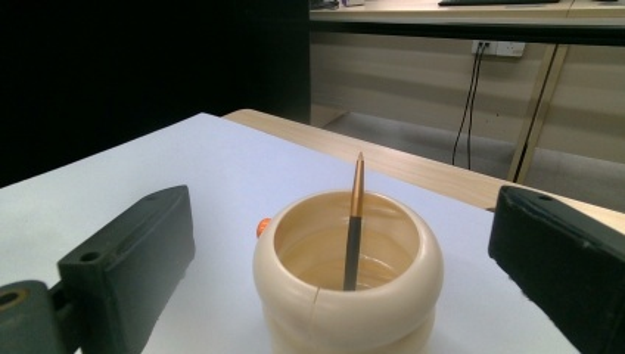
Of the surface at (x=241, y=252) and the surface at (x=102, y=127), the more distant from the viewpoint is the surface at (x=102, y=127).
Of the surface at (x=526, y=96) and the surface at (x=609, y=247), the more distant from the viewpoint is the surface at (x=526, y=96).
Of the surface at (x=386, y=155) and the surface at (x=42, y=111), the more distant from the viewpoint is the surface at (x=42, y=111).
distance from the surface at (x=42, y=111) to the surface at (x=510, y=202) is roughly 115 centimeters
